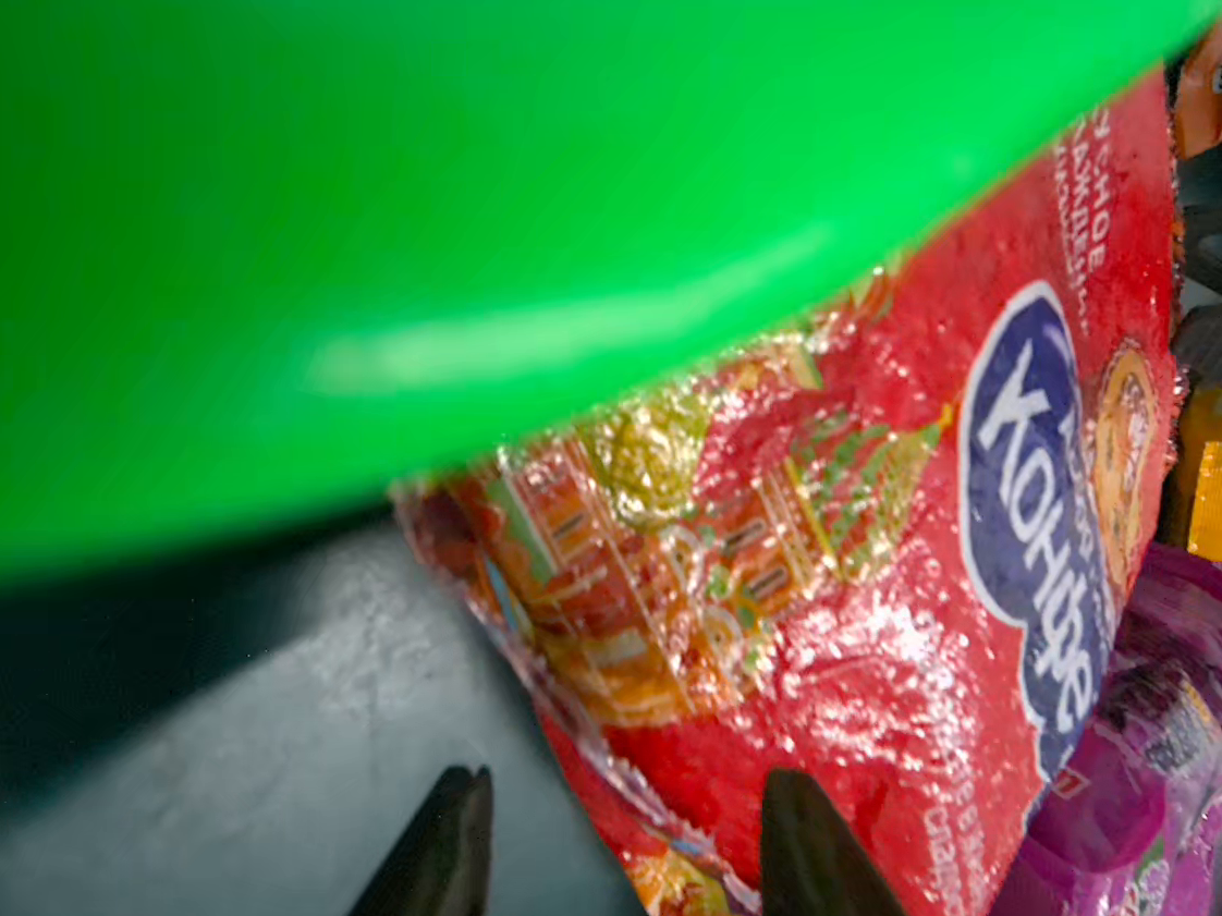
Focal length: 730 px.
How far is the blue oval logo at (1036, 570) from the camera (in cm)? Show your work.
Physical size ≈ 9.3 cm
Endpoints: (997, 320), (1067, 758)
Size in the image = √((1067 - 997)² + (758 - 320)²) = 444 px
Distance = focal length · physical size / size in the image = 730 · 9.3 / 444 = 15.3 cm
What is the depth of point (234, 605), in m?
0.103
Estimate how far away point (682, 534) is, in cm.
10.2
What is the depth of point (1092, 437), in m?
0.165
